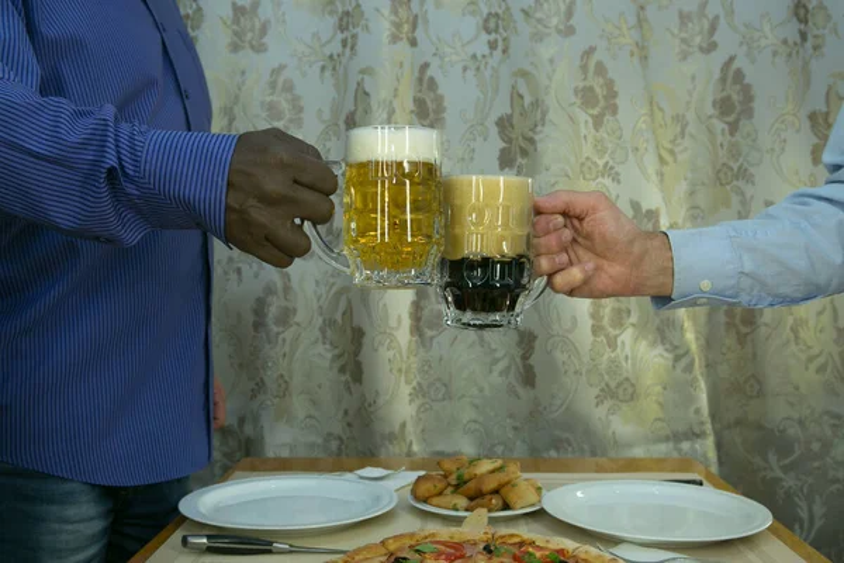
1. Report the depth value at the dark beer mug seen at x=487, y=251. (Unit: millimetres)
1476 mm.
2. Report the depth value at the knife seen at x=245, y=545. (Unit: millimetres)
1464 mm.
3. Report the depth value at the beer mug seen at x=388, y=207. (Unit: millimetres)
1413 mm.
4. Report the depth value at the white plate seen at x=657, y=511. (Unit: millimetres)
1594 mm.
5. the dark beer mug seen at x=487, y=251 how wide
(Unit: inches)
3.6 in.
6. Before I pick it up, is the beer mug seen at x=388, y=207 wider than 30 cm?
No.
